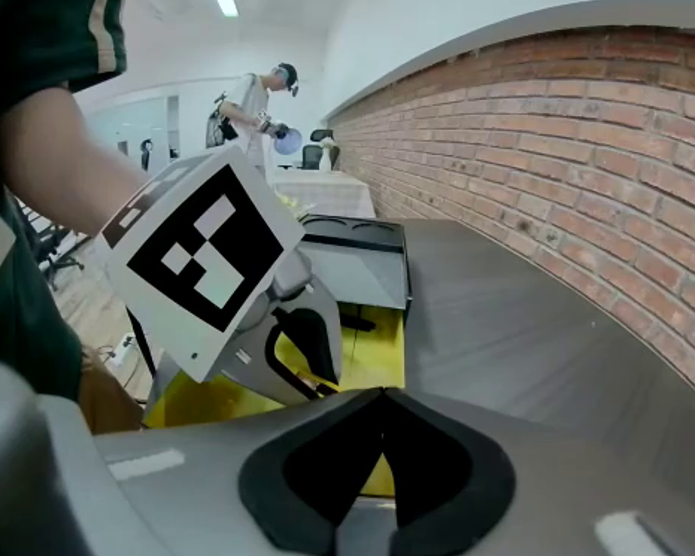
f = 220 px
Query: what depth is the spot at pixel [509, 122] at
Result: I'd say 521 mm.
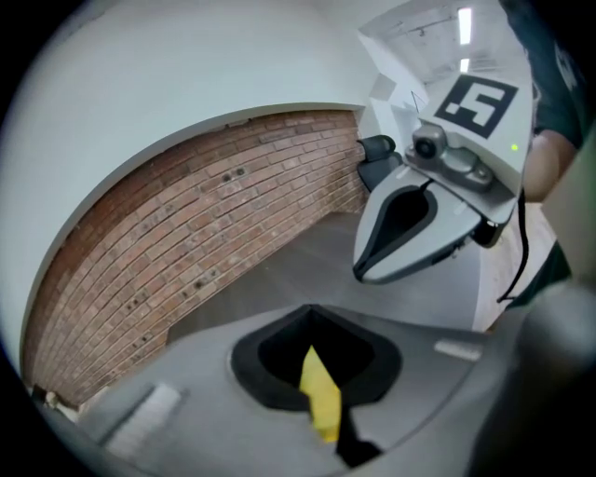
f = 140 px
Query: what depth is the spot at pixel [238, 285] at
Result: I'd say 616 mm.
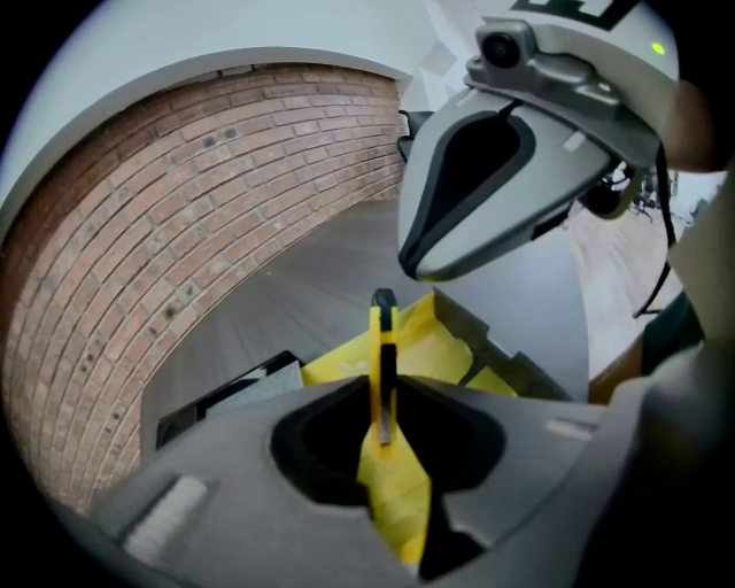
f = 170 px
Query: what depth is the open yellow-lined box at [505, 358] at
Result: I'd say 139 mm.
